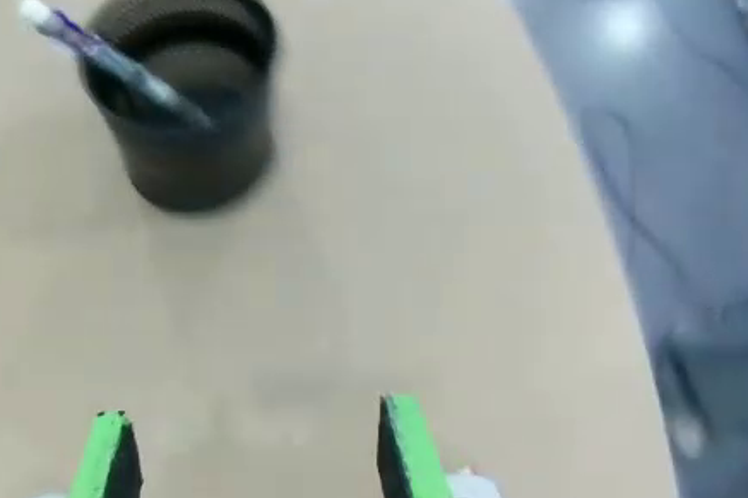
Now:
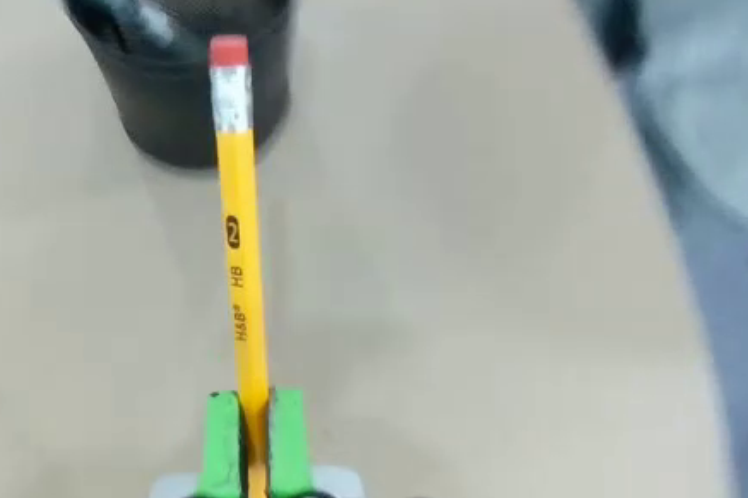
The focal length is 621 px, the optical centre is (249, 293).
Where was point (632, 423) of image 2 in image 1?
[574, 442]
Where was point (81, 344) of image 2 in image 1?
[87, 359]
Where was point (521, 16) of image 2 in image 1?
[481, 77]
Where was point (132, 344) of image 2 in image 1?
[130, 360]
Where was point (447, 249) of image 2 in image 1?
[403, 285]
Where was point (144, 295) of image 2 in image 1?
[141, 319]
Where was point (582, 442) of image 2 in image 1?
[526, 458]
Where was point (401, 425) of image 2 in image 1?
[358, 436]
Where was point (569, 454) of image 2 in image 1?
[512, 468]
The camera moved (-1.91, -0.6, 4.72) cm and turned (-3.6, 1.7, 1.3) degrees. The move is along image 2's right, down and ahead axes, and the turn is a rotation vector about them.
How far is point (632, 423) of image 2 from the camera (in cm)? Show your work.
Match in image 1: (574, 442)
Lens distortion: too large to triangulate
Estimated depth ≈ 25.9 cm
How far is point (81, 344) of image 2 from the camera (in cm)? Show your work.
Match in image 1: (87, 359)
Lens distortion: small
Without the rotation = (87, 359) rotated by (3.6, -1.7, -1.3) degrees = (69, 324)
Shift in y = 324 - 344 = -20 px
Pixels from centre = 324 - 293 = 31 px
Depth = (focal length * move down - pixels from centre * move ahead) / shift = (621 * (-0.6) - 31 * 4.72) / (-20) = (-372.6 - 146.32) / (-20) = -518.92 / (-20) = 25.9 cm
